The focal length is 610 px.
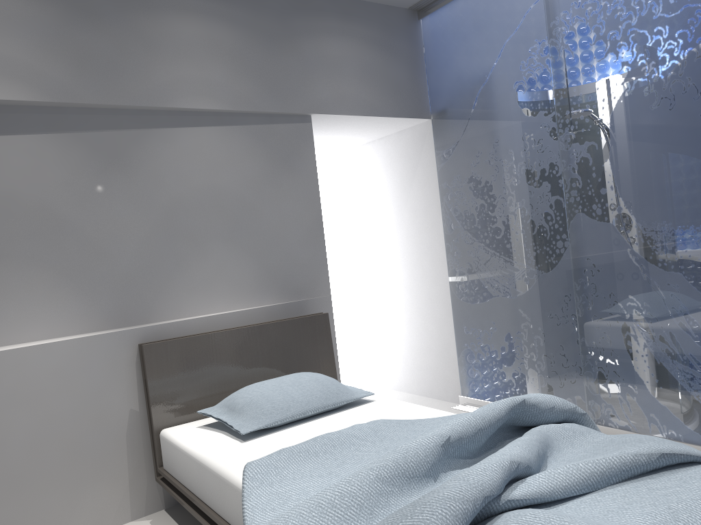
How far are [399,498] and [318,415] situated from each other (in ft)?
3.84

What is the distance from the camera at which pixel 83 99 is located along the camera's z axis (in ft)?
9.53

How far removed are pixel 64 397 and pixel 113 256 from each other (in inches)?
27.9

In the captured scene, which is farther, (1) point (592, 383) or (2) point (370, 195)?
(2) point (370, 195)

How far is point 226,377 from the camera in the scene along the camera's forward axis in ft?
10.1

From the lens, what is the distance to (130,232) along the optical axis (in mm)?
3067

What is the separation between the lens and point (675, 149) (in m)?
2.78

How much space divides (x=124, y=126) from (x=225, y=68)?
0.64m

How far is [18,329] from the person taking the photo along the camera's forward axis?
2.78 metres

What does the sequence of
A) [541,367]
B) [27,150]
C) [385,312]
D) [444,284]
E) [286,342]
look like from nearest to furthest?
[27,150], [286,342], [541,367], [444,284], [385,312]

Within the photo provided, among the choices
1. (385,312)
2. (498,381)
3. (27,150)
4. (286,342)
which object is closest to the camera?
(27,150)

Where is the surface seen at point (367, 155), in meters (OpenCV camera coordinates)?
(0.13, -0.86, 4.87)

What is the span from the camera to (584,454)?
72.3 inches

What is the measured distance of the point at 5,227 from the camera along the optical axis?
2768mm

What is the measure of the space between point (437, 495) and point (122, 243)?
2236 millimetres

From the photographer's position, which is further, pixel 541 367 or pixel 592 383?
pixel 541 367

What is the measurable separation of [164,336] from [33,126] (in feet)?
3.84

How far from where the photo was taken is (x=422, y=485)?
67.3 inches

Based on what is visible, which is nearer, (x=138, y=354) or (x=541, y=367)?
(x=138, y=354)

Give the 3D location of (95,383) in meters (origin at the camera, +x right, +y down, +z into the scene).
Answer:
(-1.17, 0.56, 2.79)

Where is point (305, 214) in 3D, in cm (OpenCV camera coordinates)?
(-27, -28, 362)

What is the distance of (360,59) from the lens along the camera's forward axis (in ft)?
12.7

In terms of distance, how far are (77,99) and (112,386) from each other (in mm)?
1372
